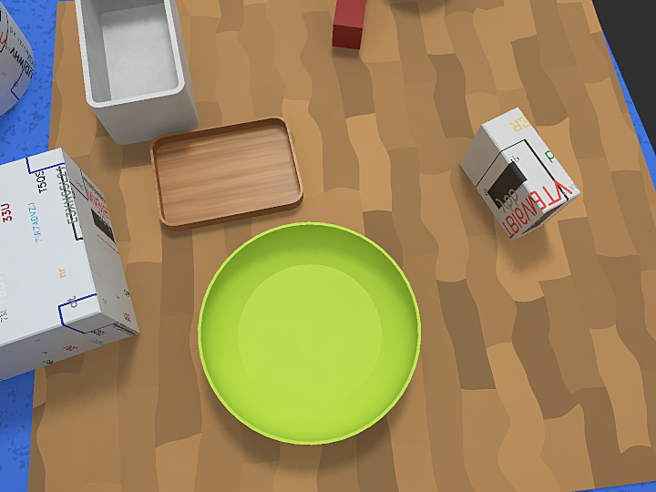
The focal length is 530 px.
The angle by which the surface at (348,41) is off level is 90 deg.
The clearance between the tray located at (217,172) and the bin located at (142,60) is 0.004m.
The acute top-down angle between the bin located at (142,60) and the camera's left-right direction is 76 deg.
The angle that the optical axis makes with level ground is 71 deg.
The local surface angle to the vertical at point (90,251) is 0 deg.
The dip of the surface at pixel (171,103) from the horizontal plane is 90 deg.
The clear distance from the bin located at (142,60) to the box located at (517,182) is 0.170m.
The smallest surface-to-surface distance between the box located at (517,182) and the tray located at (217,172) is 0.102m.
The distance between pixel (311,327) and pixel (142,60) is 0.212m.
